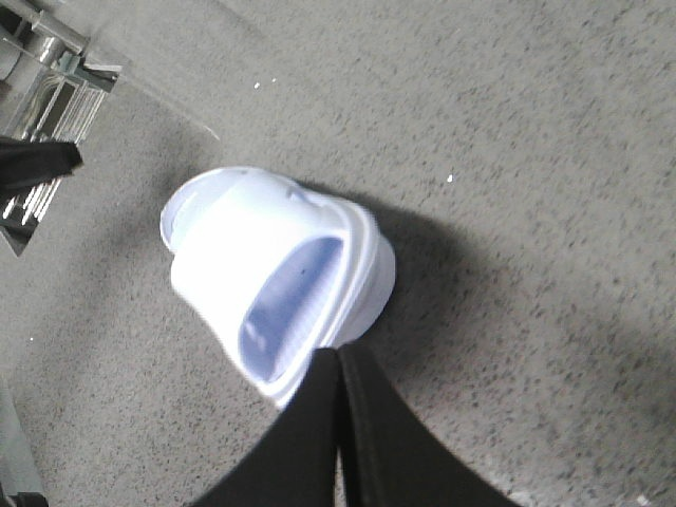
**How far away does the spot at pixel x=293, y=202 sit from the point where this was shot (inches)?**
About 10.4 inches from the camera.

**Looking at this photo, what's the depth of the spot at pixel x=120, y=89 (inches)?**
Estimated at 31.1 inches.

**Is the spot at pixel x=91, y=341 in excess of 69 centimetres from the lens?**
no

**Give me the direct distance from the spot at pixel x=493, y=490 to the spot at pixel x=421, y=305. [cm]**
Around 23.4 centimetres, point to point.

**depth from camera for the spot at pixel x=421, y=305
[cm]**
Looks like 29.4 centimetres.

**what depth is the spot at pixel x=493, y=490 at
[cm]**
Its depth is about 6.2 centimetres.

